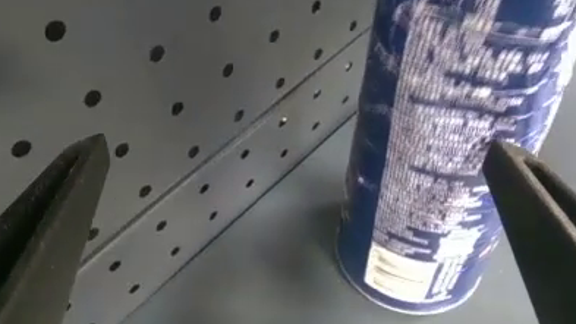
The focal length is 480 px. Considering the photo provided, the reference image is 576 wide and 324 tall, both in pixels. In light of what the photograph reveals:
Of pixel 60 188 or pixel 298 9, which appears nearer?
pixel 60 188

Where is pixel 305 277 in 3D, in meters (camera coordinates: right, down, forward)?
(0.008, 0.055, 0.226)

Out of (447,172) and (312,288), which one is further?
(312,288)

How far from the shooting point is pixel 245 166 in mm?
224

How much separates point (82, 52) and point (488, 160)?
0.112m

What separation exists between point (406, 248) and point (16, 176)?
0.138 metres

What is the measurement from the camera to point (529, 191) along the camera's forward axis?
0.106 meters

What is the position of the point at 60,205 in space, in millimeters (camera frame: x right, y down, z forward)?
(-46, 9, 94)

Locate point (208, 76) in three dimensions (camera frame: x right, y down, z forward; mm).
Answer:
(-29, -31, 172)

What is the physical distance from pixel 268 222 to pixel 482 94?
0.450 feet

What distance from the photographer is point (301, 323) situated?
213 millimetres

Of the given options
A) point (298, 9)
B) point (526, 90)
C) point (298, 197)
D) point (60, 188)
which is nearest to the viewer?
point (60, 188)

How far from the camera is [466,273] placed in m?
0.196

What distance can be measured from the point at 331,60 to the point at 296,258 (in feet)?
0.317

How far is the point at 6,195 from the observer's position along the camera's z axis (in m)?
0.132

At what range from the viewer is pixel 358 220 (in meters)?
0.195

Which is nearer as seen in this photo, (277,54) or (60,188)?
(60,188)

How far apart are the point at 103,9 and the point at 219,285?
14.0 centimetres

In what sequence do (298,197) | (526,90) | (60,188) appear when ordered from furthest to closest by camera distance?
1. (298,197)
2. (526,90)
3. (60,188)

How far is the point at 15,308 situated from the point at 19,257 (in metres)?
0.011

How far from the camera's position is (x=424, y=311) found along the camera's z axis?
21.1 cm

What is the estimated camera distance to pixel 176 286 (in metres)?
0.222

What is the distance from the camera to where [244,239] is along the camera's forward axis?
0.237 m
